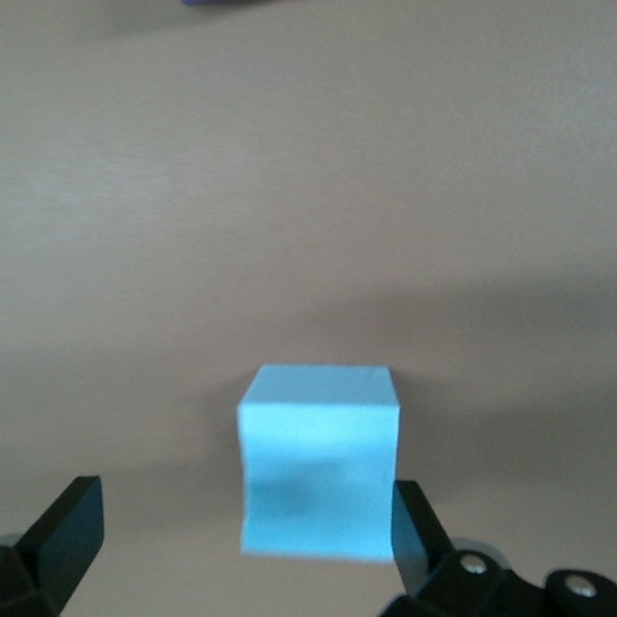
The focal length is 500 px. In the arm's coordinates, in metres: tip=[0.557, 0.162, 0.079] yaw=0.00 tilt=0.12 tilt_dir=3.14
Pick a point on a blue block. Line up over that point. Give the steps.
Blue block: pixel (319, 459)
Going straight down, the gripper lands at: (264, 459)
Gap right in the image ≈ 0.022 m
Gap up in the image ≈ 0.000 m
Image right, in the arm's axes = (cos(yaw), sin(yaw)) = (cos(0.00), sin(0.00)) = (1.000, 0.000)
Image up, in the arm's axes = (-sin(yaw), cos(yaw)) = (0.000, 1.000)
Move = gap right × image right + gap up × image up = 0.022 × (1.000, 0.000) + 0.000 × (0.000, 1.000) = (0.022, 0.000) m
New position = tip + move = (0.557, 0.162) + (0.022, 0.000) = (0.579, 0.162) m
Length of the move = √(0.022² + 0.000²) = 0.022 m
Already lined up (within 0.02 m)? 0.022 ≥ 0.02, so no
